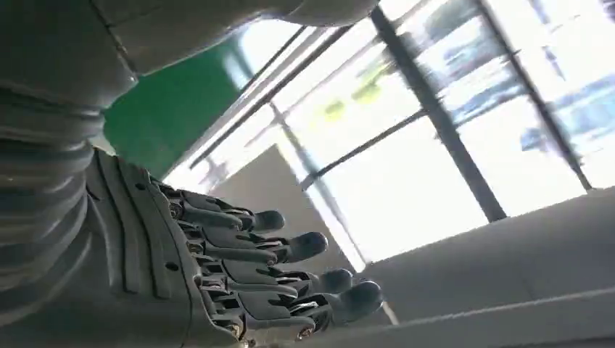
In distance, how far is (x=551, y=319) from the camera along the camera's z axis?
7.039ft

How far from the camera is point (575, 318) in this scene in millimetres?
2075

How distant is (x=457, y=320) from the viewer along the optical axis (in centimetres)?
246.7

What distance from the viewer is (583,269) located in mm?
2015

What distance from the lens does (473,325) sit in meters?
2.417

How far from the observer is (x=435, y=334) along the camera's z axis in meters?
2.579

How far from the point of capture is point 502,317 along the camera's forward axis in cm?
230.2
